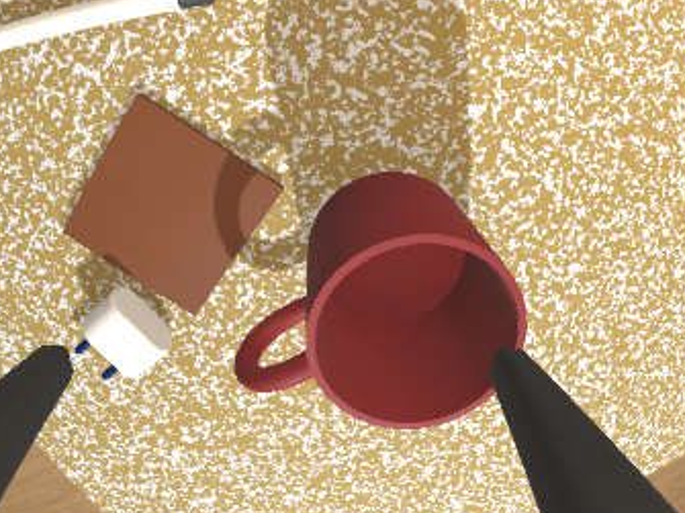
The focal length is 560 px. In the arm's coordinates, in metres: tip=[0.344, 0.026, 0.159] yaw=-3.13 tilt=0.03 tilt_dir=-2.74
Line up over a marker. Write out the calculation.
Marker: pixel (84, 17)
Spot straight below the gripper: (297, 164)
Offset right in the picture ≈ -0.085 m
Offset up in the picture ≈ 0.069 m
Picture right, in the arm's axes = (cos(yaw), sin(yaw)) = (cos(-3.13), sin(-3.13)) = (-1.000, -0.012)
Picture up, in the arm's axes = (-sin(yaw), cos(yaw)) = (0.012, -1.000)
Move = offset right × picture right + offset up × picture up = -0.085 × (-1.000, -0.012) + 0.069 × (0.012, -1.000) = (0.086, -0.068) m
Target = tip + move = (0.344, 0.026) + (0.086, -0.068) = (0.430, -0.042) m
Length of the move = √(0.086² + (-0.068)²) = 0.110 m
Lined up before moving (within 0.02 m)? 0.110 ≥ 0.02, so no
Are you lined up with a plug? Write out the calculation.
Plug: pixel (125, 334)
Spot straight below the gripper: (297, 164)
Offset right in the picture ≈ -0.079 m
Offset up in the picture ≈ -0.069 m
Picture right, in the arm's axes = (cos(yaw), sin(yaw)) = (cos(-3.13), sin(-3.13)) = (-1.000, -0.012)
Picture up, in the arm's axes = (-sin(yaw), cos(yaw)) = (0.012, -1.000)
Move = offset right × picture right + offset up × picture up = -0.079 × (-1.000, -0.012) + (-0.069) × (0.012, -1.000) = (0.078, 0.070) m
Target = tip + move = (0.344, 0.026) + (0.078, 0.070) = (0.422, 0.096) m
Length of the move = √(0.078² + 0.070²) = 0.105 m
Lined up (within 0.02 m)? 0.105 ≥ 0.02, so no
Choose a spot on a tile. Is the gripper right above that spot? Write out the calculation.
Tile: pixel (170, 205)
Spot straight below the gripper: (297, 164)
Offset right in the picture ≈ -0.056 m
Offset up in the picture ≈ -0.015 m
Picture right, in the arm's axes = (cos(yaw), sin(yaw)) = (cos(-3.13), sin(-3.13)) = (-1.000, -0.012)
Picture up, in the arm's axes = (-sin(yaw), cos(yaw)) = (0.012, -1.000)
Move = offset right × picture right + offset up × picture up = -0.056 × (-1.000, -0.012) + (-0.015) × (0.012, -1.000) = (0.056, 0.016) m
Target = tip + move = (0.344, 0.026) + (0.056, 0.016) = (0.400, 0.042) m
Length of the move = √(0.056² + 0.016²) = 0.058 m
Lined up (within 0.02 m)? 0.058 ≥ 0.02, so no
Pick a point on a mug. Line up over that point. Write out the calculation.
Mug: pixel (395, 307)
Spot straight below the gripper: (297, 164)
Offset right in the picture ≈ 0.044 m
Offset up in the picture ≈ -0.068 m
Picture right, in the arm's axes = (cos(yaw), sin(yaw)) = (cos(-3.13), sin(-3.13)) = (-1.000, -0.012)
Picture up, in the arm's axes = (-sin(yaw), cos(yaw)) = (0.012, -1.000)
Move = offset right × picture right + offset up × picture up = 0.044 × (-1.000, -0.012) + (-0.068) × (0.012, -1.000) = (-0.045, 0.067) m
Target = tip + move = (0.344, 0.026) + (-0.045, 0.067) = (0.299, 0.093) m
Length of the move = √((-0.045)² + 0.067²) = 0.081 m
Lined up before moving (within 0.02 m)? 0.081 ≥ 0.02, so no
